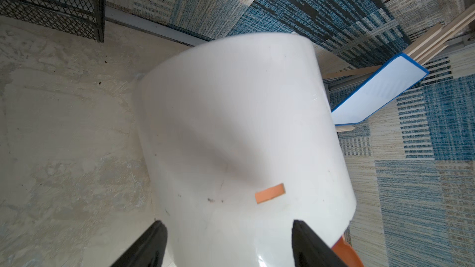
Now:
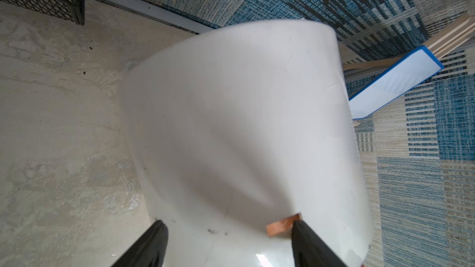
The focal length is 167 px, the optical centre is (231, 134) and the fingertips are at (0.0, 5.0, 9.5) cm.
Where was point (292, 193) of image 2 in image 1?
[275, 169]
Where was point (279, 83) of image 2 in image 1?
[262, 80]
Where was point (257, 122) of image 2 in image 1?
[244, 110]
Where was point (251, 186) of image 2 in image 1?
[241, 161]
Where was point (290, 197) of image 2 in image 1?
[273, 172]
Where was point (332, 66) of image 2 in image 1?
[310, 69]
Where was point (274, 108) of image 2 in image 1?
[257, 99]
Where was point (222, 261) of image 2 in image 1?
[220, 226]
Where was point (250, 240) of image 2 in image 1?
[242, 207]
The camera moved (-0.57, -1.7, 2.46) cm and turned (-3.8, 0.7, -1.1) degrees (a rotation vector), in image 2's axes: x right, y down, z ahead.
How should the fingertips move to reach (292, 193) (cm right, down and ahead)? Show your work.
Same point in image 1: (275, 169)
Lens distortion: small
Corrected for the turn = (275, 169) rotated by (3.8, -0.7, 1.1) degrees = (272, 158)
Disparity in y = 158 - 193 = -35 px
Pixels from centre = 158 - 134 = 24 px
Depth = (focal length × move down - pixels from centre × move ahead) / disparity = (167 × (-1.7) - 24 × 2.46) / (-35) = (-283.9 - 59.04) / (-35) = -342.94 / (-35) = 9.8 cm
Right of the camera ≈ 3.6 cm
Down from the camera ≈ 3.2 cm
From the fingertips = (right, down, depth) - fingertips = (3.6, 3.2, 9.8) - (0.0, 5.0, 9.5) = (3.6, -1.8, 0.3) cm
Between the fingers? maybe
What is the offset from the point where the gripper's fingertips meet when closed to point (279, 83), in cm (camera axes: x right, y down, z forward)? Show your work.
Same point in image 1: (262, 80)
Lens distortion: small
Corrected for the turn = (262, 80) rotated by (3.8, -0.7, 1.1) degrees = (262, 68)
Disparity in x = 262 - 279 = -17 px
Pixels from centre = 262 - 231 = 31 px
Depth = (focal length × move right - pixels from centre × move ahead) / disparity = (167 × (-0.57) - 31 × 2.46) / (-17) = (-95.19 - 76.26) / (-17) = -171.45 / (-17) = 10.1 cm
Right of the camera ≈ 3.0 cm
Down from the camera ≈ -2.9 cm
From the fingertips = (right, down, depth) - fingertips = (3.0, -2.9, 10.1) - (0.0, 5.0, 9.5) = (3.0, -7.9, 0.6) cm
Between the fingers? no
